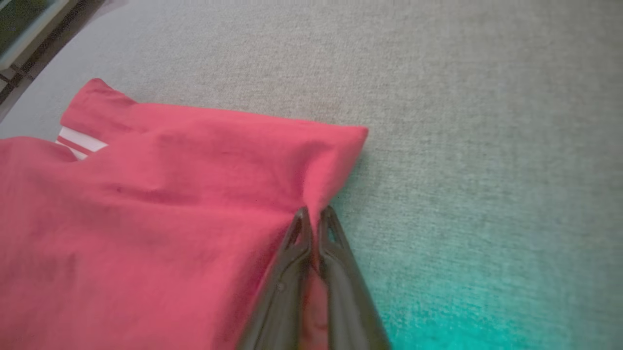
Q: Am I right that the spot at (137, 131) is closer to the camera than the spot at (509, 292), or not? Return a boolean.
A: false
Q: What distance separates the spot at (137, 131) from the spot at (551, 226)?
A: It's about 7.8 inches.
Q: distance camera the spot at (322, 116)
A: The spot at (322, 116) sits about 4.7 inches away.
